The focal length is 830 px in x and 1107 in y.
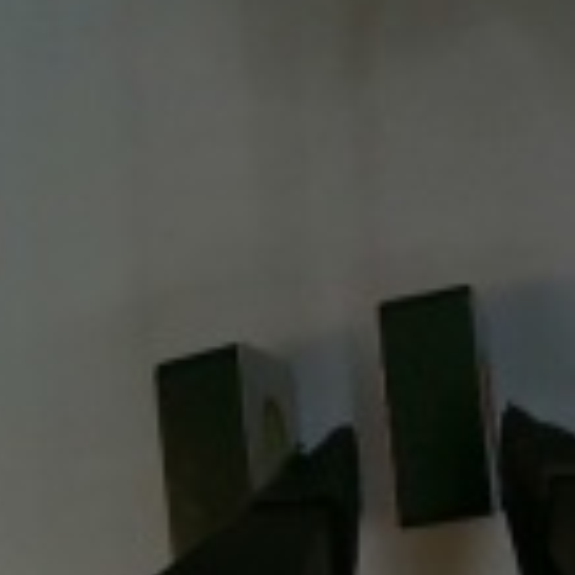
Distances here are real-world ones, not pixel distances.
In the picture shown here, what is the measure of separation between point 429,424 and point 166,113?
0.10 metres

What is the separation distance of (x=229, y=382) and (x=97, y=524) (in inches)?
2.54

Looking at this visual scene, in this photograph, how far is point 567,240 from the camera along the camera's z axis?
193 mm

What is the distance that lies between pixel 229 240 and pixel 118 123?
1.63 inches

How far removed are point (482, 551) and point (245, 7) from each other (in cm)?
12.3

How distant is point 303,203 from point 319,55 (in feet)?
0.10

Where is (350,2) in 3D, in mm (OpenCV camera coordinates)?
(17, -55, 218)

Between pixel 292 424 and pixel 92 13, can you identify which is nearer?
pixel 292 424

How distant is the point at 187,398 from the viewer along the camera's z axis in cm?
18.3

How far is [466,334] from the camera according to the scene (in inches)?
6.53

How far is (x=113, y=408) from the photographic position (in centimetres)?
22.5

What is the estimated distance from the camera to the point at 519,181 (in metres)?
0.20

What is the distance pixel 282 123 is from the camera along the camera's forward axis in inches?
8.63

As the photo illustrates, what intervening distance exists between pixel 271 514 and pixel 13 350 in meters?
0.15

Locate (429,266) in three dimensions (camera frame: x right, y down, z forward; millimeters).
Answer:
(35, -4, 203)

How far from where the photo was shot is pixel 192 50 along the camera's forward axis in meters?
0.23

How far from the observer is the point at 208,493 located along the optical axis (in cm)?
17.8

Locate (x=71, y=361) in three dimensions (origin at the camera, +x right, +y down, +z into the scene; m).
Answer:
(-0.058, 0.015, 0.230)

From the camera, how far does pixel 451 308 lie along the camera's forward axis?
168 mm
